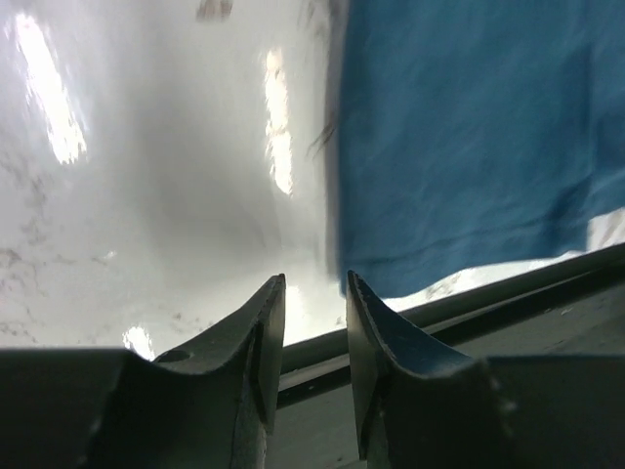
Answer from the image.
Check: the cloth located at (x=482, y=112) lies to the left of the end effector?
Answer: No
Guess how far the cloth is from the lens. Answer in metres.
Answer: Its depth is about 0.159 m.
